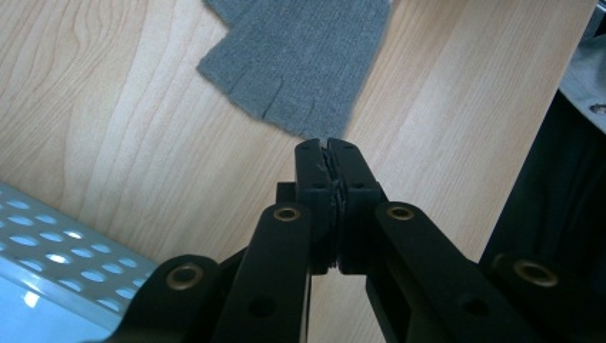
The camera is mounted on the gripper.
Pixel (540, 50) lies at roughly 20.8 cm from the camera.
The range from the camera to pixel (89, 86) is 17.8 cm.
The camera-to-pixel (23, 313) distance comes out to 16.3 cm.
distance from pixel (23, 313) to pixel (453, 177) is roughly 25.5 cm
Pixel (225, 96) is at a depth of 18.5 cm.
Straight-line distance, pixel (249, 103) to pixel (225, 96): 1.6 cm.
